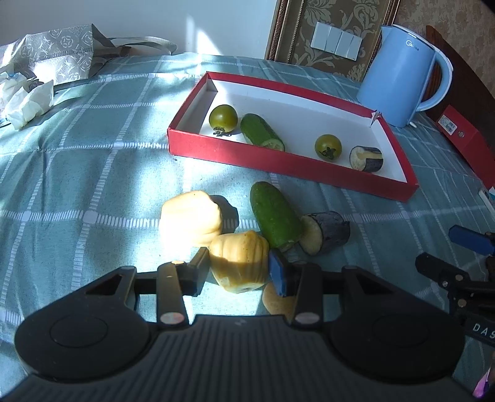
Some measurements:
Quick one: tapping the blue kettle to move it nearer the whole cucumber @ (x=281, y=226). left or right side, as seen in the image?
right

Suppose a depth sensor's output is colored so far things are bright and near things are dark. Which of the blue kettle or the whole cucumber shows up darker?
the whole cucumber

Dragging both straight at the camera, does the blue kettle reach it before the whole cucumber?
no

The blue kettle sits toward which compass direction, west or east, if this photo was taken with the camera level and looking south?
west

